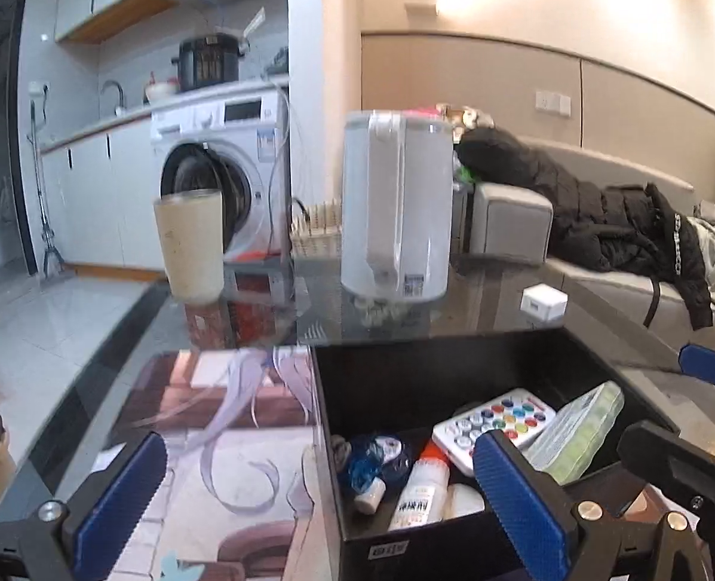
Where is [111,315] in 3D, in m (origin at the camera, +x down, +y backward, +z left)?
(0.089, -1.373, 1.091)

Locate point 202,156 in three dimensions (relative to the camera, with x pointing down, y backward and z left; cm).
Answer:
(-46.1, -110.1, 50.6)

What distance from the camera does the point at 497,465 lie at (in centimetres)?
9.3

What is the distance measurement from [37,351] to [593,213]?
213.2cm

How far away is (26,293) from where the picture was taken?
1564 mm

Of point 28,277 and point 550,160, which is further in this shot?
point 28,277

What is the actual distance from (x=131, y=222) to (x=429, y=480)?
6.051 ft

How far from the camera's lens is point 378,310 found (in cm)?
41.6

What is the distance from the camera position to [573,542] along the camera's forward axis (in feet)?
0.180

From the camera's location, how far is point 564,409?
184 millimetres

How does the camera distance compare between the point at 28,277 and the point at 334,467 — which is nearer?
the point at 334,467

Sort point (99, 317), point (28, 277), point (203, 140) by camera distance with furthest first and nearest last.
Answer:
point (28, 277), point (99, 317), point (203, 140)

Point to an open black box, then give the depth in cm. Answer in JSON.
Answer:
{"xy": [443, 562], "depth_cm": 10.6}

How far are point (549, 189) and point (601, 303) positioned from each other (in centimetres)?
66.2

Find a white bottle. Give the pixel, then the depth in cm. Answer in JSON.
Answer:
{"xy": [422, 491], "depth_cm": 16.2}

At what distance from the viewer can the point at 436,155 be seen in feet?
1.298

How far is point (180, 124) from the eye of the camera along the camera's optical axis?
1196mm

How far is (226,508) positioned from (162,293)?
1.169 feet

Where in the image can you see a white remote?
[496,421]

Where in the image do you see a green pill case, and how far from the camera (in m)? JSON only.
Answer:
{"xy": [578, 434], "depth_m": 0.143}

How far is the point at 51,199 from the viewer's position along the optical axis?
5.396 feet
